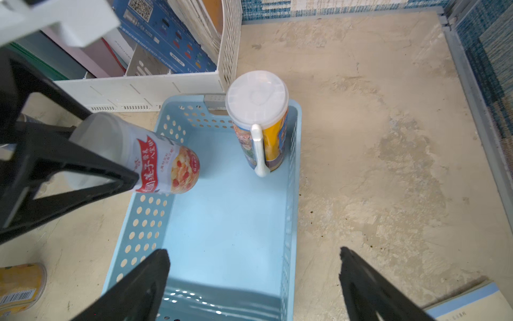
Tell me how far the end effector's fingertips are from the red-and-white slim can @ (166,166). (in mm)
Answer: Looks like 147 millimeters.
